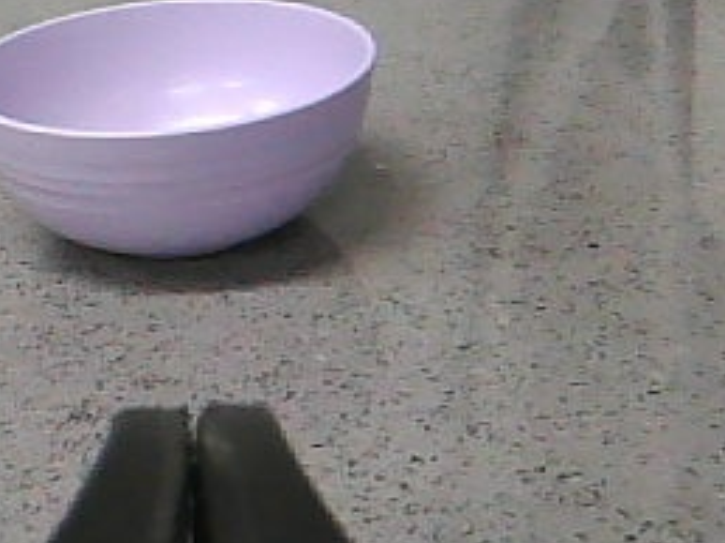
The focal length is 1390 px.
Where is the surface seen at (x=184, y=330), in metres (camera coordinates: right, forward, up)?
(-0.051, 0.399, -0.017)

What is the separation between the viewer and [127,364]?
382mm

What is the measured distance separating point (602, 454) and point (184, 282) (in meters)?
0.143

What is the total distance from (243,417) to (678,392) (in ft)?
0.872

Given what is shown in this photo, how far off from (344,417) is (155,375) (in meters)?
0.055

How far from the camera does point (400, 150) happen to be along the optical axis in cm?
51.5

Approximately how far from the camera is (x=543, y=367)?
1.242 ft

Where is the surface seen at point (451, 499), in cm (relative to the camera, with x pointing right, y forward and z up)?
(2.0, 32.8, -5.1)

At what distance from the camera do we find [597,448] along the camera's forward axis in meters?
0.344

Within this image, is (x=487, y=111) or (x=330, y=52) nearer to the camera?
(x=330, y=52)

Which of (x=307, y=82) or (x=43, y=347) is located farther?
(x=307, y=82)

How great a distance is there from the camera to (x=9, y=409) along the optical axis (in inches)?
14.32

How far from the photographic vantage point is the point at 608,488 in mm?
330

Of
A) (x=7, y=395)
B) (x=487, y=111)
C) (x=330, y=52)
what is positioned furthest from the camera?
(x=487, y=111)

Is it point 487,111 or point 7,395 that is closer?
point 7,395

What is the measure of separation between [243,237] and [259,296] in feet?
0.065

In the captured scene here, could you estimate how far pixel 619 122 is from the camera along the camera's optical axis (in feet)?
1.755

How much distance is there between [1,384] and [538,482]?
14.4 centimetres

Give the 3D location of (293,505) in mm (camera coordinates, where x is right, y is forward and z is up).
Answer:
(-5, 100, -16)

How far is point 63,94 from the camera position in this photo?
0.478 m

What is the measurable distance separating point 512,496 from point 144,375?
10.6 centimetres

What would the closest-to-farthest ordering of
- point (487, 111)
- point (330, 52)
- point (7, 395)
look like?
point (7, 395) → point (330, 52) → point (487, 111)

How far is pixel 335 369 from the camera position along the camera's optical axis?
37.9 centimetres
